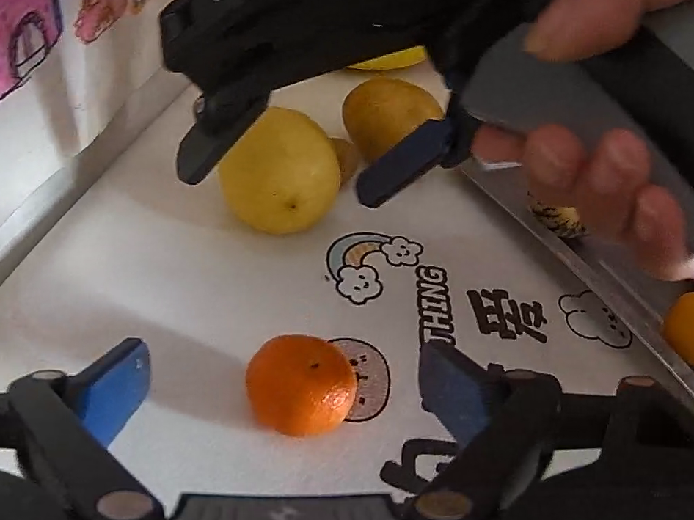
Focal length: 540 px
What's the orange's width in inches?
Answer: 1.3 in.
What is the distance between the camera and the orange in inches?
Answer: 5.9 in.
